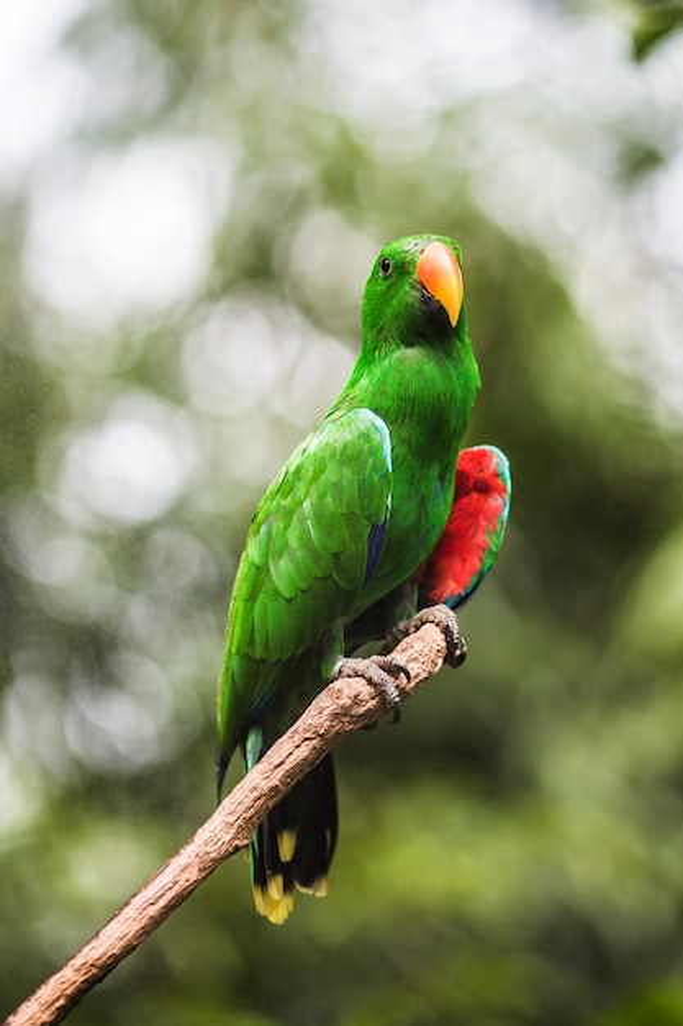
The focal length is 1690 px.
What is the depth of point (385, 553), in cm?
77.7
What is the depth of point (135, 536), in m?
0.975
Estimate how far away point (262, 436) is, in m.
1.018
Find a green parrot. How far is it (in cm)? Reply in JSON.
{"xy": [344, 544], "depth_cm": 76.2}
